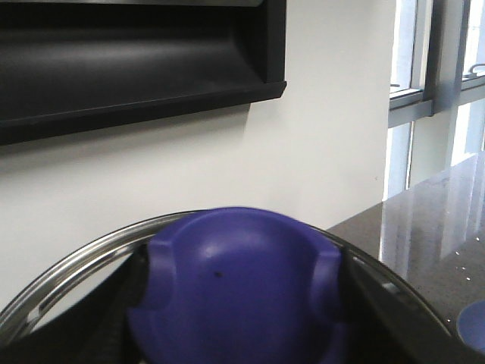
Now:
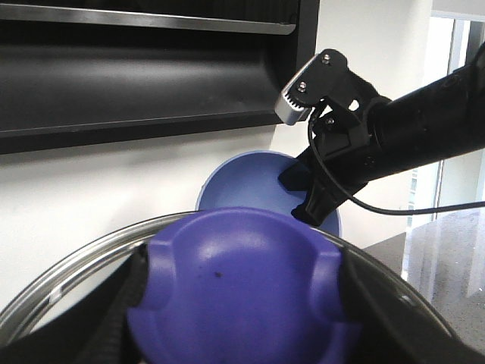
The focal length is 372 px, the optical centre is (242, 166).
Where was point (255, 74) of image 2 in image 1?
[225, 51]
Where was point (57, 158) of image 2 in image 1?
[15, 153]
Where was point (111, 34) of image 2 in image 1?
[63, 14]
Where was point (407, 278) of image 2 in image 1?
[386, 247]
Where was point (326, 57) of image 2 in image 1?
moved
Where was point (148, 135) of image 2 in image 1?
[115, 123]
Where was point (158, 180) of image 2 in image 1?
[130, 169]
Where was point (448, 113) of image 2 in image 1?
moved
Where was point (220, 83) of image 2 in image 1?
[189, 63]
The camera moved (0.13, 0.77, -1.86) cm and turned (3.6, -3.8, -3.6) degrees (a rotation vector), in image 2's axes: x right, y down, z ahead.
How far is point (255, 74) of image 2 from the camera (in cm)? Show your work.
Match in image 1: (225, 51)
Lens distortion: small
Without the rotation = (225, 51) rotated by (-3.6, 3.8, 3.6) degrees = (256, 76)
Shift in y = 76 - 74 = 2 px, too small to triangulate
Estimated depth: about 51.6 cm
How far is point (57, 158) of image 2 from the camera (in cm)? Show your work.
Match in image 1: (15, 153)
Lens distortion: small
Without the rotation = (15, 153) rotated by (-3.6, 3.8, 3.6) degrees = (48, 163)
Shift in x = 48 - 57 = -9 px, too small to triangulate
Estimated depth: about 43.1 cm
